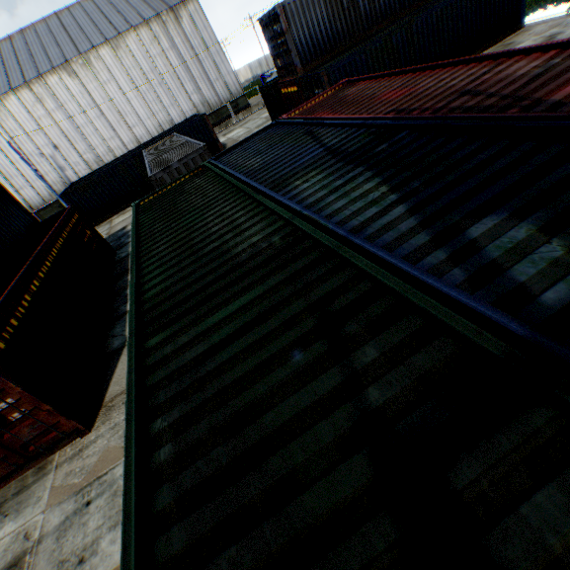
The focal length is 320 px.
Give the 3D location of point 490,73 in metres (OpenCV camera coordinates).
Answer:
(3.60, -3.70, 5.58)

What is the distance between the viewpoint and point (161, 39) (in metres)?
32.9

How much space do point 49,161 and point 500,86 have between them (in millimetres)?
40249

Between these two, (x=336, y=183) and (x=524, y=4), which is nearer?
(x=336, y=183)

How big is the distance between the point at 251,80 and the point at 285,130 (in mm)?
82671

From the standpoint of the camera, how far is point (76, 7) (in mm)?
36977

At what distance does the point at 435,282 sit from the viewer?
94.0 inches

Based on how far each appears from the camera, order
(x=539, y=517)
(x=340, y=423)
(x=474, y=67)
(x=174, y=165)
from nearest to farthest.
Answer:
(x=539, y=517) → (x=340, y=423) → (x=474, y=67) → (x=174, y=165)

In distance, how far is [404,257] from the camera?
291cm

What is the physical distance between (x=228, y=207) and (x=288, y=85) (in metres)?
14.9

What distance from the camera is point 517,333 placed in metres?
1.84

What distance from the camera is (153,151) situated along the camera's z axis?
1965 cm

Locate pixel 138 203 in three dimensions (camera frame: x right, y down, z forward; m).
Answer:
(-4.29, -2.41, 9.33)

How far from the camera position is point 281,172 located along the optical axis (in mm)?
6330

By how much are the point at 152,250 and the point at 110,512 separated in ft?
15.5

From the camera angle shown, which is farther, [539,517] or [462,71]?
[462,71]

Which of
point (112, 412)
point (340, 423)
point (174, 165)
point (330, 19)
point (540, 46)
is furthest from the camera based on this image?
point (330, 19)

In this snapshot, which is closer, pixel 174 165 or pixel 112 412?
pixel 112 412

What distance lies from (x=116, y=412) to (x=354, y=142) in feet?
25.8

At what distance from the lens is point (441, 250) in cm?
278

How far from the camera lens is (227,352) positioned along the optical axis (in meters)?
2.92

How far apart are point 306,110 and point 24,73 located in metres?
37.7

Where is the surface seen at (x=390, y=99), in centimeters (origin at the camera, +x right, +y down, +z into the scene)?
(230, -404, 693)
